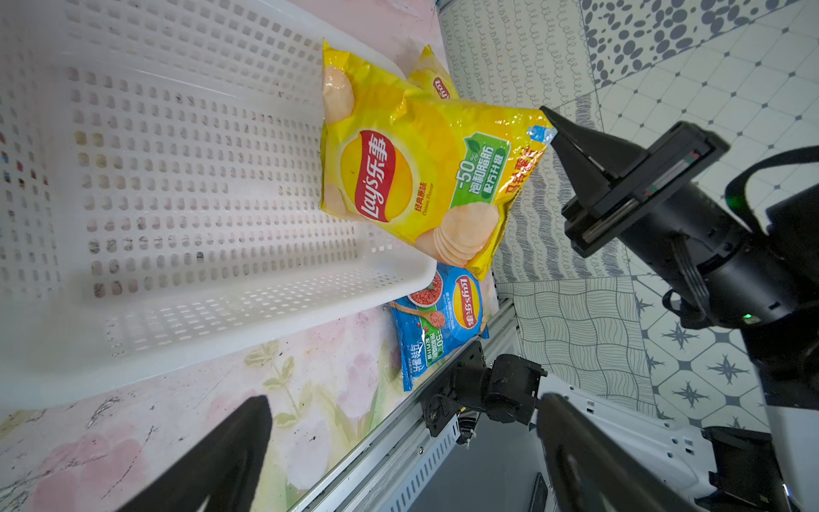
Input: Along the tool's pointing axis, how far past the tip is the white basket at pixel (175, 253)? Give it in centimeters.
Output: 16.5 cm
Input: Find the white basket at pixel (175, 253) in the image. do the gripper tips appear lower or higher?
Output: lower
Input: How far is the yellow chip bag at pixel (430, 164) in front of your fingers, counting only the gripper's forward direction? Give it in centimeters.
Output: 15.2 cm
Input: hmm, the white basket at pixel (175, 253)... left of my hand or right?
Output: left
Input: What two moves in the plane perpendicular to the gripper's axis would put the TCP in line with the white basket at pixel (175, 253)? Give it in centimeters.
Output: 20.4 cm left and 3.0 cm down
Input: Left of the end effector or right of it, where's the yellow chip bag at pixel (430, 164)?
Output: right
